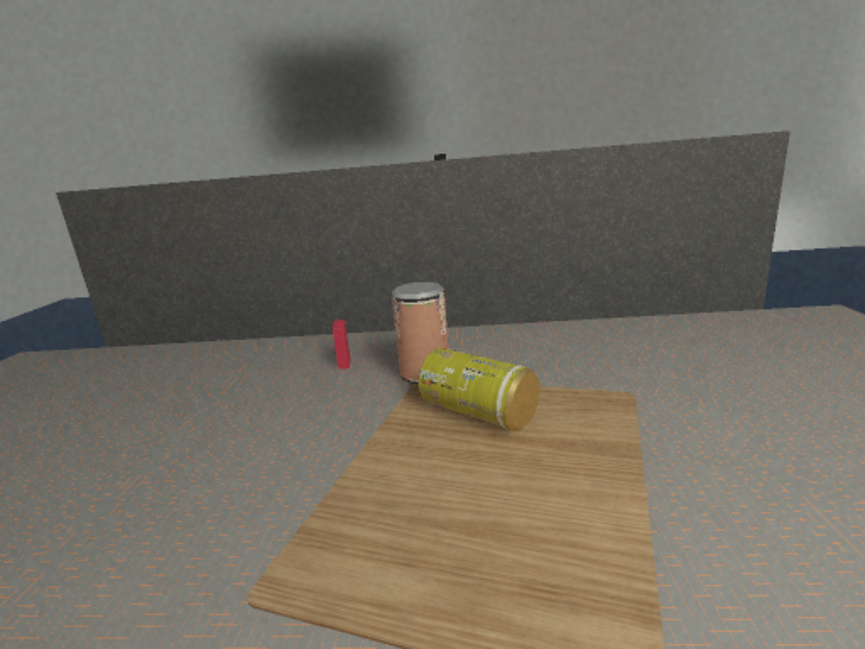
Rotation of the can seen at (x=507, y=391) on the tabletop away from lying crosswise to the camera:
40°
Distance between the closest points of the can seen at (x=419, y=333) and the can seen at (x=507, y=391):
22 mm
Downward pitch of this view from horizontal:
19°
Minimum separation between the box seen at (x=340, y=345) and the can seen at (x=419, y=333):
88 mm
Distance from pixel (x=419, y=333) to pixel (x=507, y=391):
157 mm
